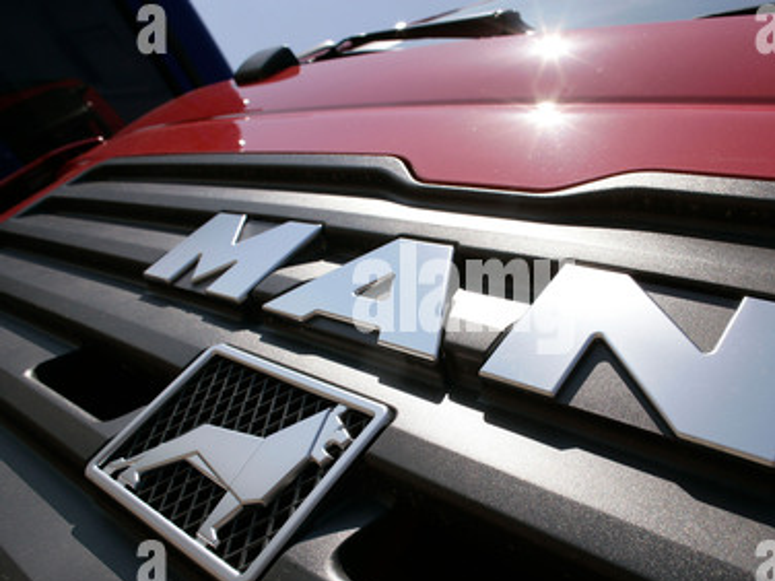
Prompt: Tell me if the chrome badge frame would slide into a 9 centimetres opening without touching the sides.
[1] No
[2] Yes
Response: 1

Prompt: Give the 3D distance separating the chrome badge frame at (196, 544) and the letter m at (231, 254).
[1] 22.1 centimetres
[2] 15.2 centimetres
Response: 1

